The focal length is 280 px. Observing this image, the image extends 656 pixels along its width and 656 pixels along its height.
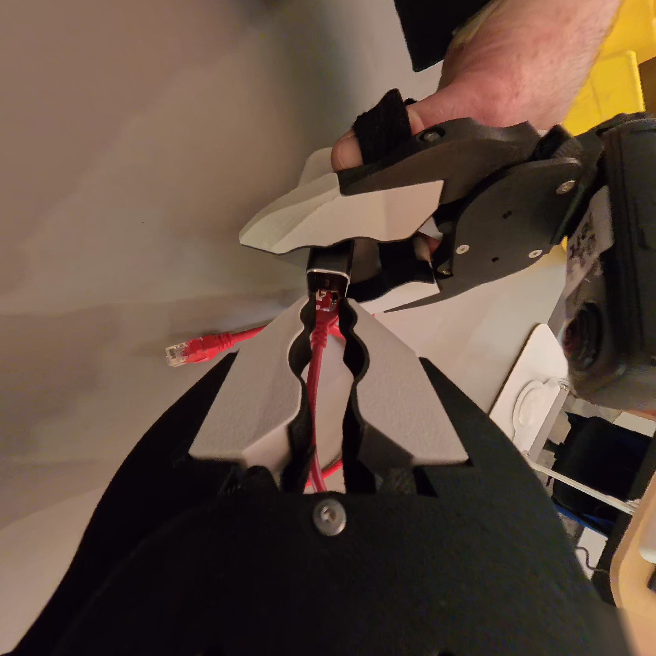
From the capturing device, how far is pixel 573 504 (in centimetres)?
146.4

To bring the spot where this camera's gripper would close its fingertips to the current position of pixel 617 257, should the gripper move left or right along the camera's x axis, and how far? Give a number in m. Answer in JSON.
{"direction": "right", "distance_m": 0.097}

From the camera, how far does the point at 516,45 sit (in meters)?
0.11

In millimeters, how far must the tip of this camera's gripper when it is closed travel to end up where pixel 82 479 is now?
187

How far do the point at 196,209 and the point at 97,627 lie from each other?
18.4 cm

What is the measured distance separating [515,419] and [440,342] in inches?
8.65

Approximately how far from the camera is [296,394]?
0.08 meters

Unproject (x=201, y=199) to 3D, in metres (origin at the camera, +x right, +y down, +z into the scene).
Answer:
(-0.079, -0.081, 0.172)

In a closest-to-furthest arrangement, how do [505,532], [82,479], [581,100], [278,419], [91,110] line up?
[505,532]
[278,419]
[91,110]
[82,479]
[581,100]

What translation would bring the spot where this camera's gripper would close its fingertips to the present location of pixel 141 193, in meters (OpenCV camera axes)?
(-0.107, -0.062, 0.005)

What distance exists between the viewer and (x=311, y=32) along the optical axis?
184 mm

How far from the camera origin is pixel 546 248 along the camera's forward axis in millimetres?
144

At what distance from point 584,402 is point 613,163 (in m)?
3.38

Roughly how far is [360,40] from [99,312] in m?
0.26

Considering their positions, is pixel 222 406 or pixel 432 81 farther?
pixel 432 81

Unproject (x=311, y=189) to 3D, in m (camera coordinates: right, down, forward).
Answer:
(-0.007, -0.059, 0.118)

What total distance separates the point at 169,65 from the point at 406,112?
0.463ft

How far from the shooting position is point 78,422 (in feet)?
0.54

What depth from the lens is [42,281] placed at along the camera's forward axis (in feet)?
0.47

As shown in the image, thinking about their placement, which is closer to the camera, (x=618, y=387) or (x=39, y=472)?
(x=618, y=387)

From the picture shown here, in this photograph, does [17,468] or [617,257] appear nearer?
[617,257]

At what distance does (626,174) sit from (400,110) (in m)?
0.09

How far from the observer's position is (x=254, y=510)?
50mm

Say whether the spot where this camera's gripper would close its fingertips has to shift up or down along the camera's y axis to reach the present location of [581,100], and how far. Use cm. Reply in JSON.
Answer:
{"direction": "up", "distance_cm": 17.2}

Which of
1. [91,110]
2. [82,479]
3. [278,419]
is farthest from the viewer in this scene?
[82,479]

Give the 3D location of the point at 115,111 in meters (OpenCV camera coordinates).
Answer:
(-0.112, -0.115, 0.146)

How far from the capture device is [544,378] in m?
0.44
